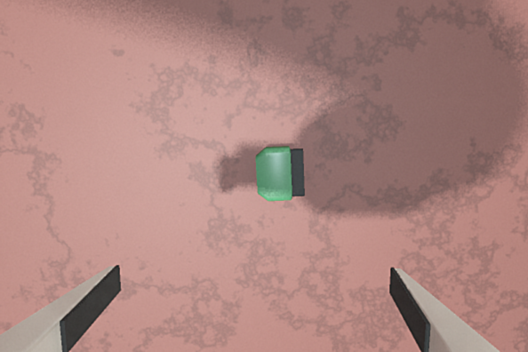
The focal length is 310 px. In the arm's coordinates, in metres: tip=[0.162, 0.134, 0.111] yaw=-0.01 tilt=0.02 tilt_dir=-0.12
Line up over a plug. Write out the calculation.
Plug: pixel (280, 173)
Going straight down, the gripper lands at: (265, 201)
Offset right in the image ≈ 0.009 m
Offset up in the image ≈ 0.021 m
Image right, in the arm's axes = (cos(yaw), sin(yaw)) = (cos(-0.01), sin(-0.01)) = (1.000, -0.010)
Image up, in the arm's axes = (-sin(yaw), cos(yaw)) = (0.010, 1.000)
Move = offset right · image right + offset up · image up = 0.009 · (1.000, -0.010) + 0.021 · (0.010, 1.000) = (0.009, 0.021) m
Target = tip + move = (0.162, 0.134) + (0.009, 0.021) = (0.171, 0.155) m
Length of the move = √(0.009² + 0.021²) = 0.023 m
Lined up to begin with (within 0.02 m)? 0.023 ≥ 0.02, so no
